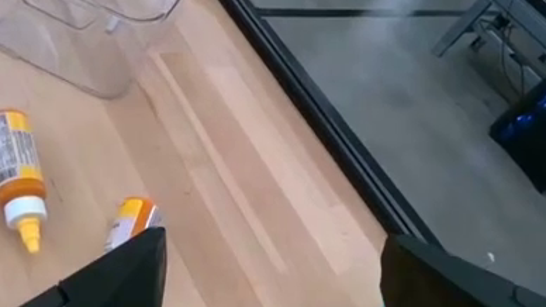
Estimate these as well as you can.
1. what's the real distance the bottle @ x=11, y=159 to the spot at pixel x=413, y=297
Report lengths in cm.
Approx. 32.2 cm
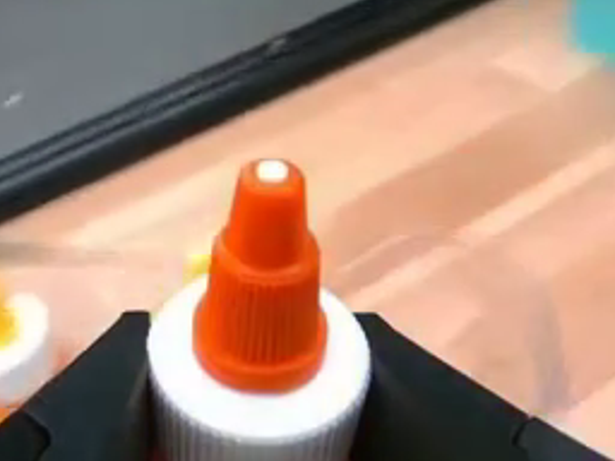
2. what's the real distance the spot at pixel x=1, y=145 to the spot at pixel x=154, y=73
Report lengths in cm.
Approx. 48.1 cm
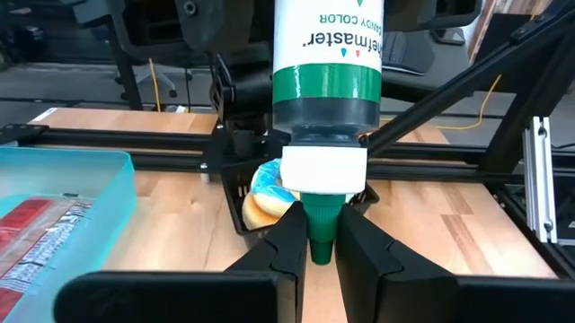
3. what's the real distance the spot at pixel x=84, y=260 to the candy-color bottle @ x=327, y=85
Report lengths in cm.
Approx. 28.6 cm
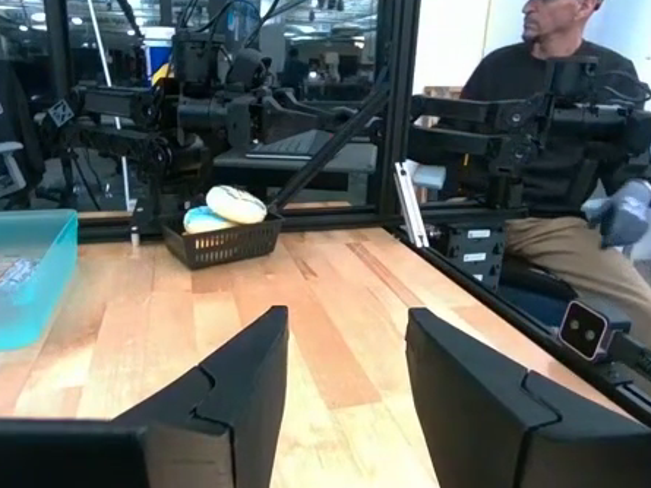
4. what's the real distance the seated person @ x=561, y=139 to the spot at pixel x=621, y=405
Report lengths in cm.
Approx. 58.0 cm
